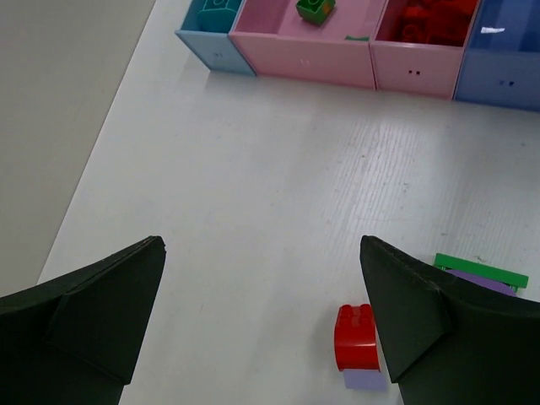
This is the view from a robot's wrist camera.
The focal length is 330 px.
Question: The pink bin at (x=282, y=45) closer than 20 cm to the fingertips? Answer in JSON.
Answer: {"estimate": false}

